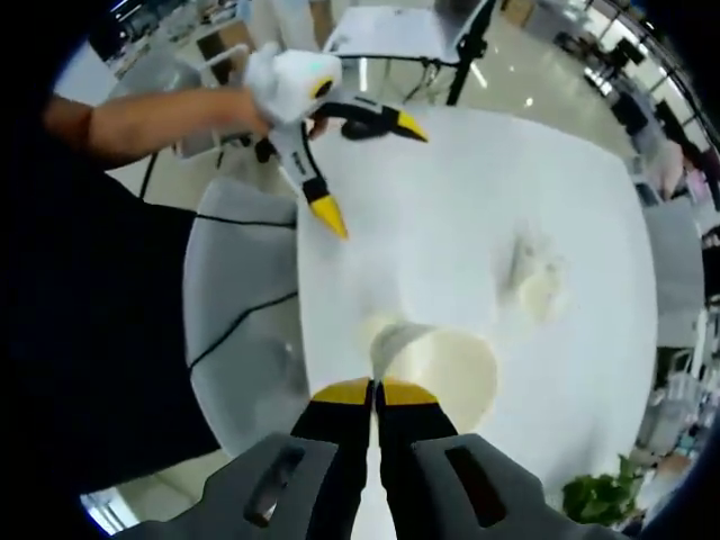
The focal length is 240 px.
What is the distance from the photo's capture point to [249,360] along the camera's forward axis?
30.8 centimetres

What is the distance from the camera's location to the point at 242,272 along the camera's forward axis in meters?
0.314

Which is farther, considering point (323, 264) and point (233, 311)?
point (323, 264)

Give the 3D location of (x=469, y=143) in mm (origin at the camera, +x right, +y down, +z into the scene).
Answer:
(214, -284, 433)

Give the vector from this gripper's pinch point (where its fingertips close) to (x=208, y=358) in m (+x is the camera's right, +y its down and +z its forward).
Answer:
(-0.224, 0.055, 0.117)

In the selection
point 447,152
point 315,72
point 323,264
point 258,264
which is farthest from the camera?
point 447,152

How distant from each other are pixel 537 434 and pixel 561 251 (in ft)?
1.370

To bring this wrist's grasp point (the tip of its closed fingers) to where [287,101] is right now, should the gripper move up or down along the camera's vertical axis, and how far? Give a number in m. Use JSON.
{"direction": "up", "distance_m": 0.197}

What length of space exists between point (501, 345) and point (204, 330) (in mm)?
474

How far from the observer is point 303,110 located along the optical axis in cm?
16.9

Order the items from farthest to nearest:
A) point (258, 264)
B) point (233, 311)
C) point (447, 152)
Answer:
point (447, 152) → point (258, 264) → point (233, 311)

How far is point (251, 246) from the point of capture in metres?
0.330

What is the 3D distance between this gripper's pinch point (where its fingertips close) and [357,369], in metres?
0.264

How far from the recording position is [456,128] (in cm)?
43.8

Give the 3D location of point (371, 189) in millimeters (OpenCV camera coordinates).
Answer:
(1, -152, 413)

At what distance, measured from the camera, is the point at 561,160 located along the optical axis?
0.438 meters

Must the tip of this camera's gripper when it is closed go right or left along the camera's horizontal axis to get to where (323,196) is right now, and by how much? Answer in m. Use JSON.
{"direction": "left", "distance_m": 0.056}

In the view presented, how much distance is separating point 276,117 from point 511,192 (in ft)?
1.489

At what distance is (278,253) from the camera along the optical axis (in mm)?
384

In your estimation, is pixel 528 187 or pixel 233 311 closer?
pixel 233 311

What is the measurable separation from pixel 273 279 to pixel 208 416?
0.800 ft

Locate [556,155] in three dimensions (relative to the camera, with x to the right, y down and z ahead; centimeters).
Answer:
(50.0, -31.9, 44.0)

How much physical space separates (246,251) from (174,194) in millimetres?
1369

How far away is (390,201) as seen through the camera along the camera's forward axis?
1.344ft

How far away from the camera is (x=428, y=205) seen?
409 millimetres

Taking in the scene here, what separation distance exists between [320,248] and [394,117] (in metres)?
0.243

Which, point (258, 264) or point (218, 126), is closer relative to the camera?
point (218, 126)
